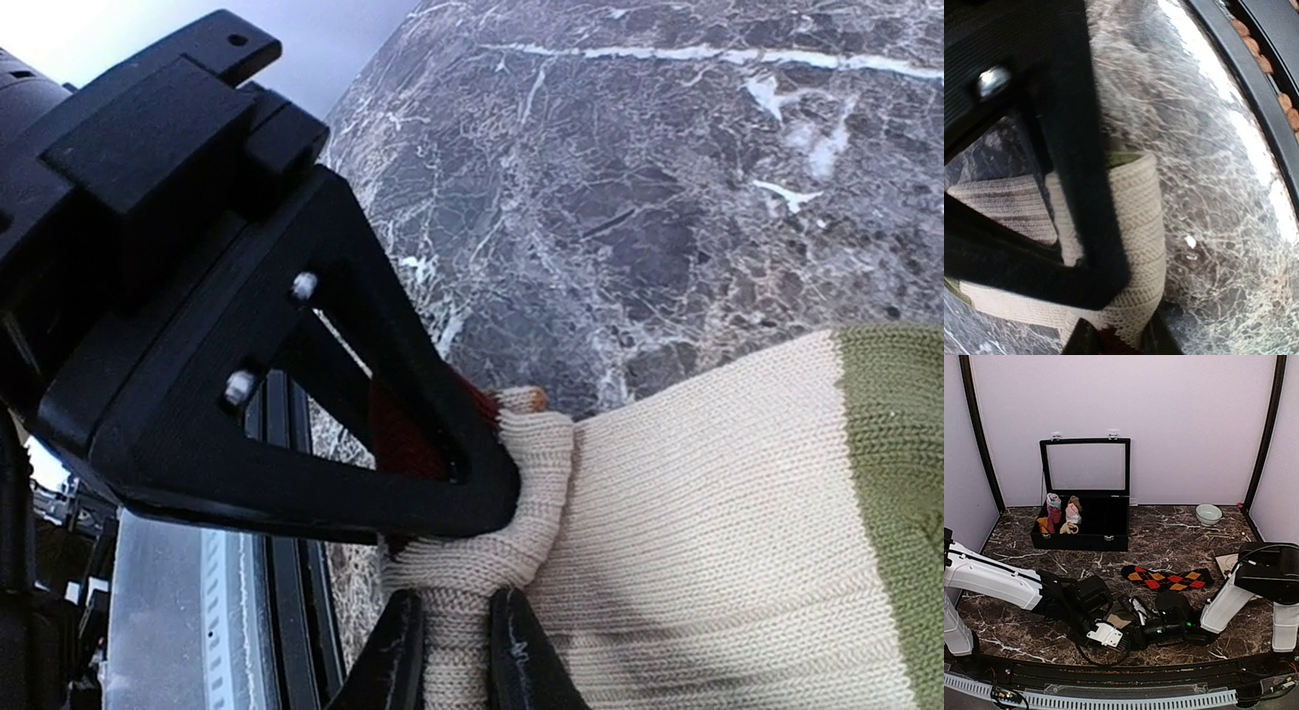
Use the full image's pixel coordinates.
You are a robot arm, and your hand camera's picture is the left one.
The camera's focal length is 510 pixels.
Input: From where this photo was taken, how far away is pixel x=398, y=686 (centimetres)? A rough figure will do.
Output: 6 centimeters
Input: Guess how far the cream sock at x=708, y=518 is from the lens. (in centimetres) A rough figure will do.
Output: 8 centimeters
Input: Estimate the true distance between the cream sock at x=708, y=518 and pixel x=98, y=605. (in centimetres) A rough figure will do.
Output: 69 centimeters
